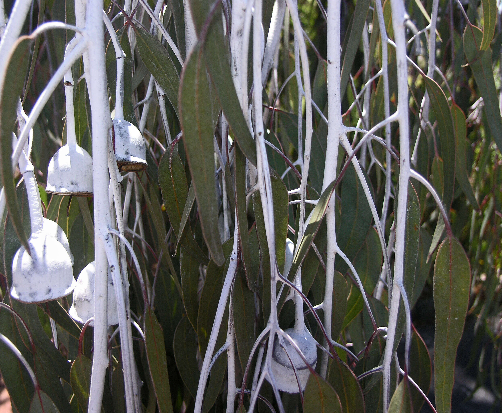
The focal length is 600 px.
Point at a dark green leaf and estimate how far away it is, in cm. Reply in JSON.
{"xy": [200, 147], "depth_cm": 21.6}
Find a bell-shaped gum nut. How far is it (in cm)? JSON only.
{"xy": [41, 271], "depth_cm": 25.7}
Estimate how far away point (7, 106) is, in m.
0.217
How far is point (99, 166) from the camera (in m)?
0.245
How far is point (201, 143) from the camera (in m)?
0.217
